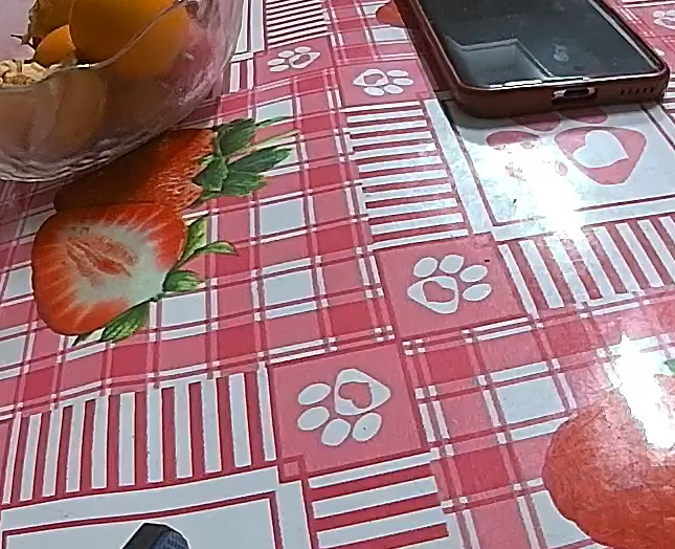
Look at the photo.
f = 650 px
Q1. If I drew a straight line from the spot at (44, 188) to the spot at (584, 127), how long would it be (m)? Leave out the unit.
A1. 0.176

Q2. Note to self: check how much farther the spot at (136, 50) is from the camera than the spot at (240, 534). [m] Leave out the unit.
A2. 0.054

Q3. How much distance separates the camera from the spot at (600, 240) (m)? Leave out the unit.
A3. 0.152

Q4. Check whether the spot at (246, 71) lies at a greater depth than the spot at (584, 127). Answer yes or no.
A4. Yes

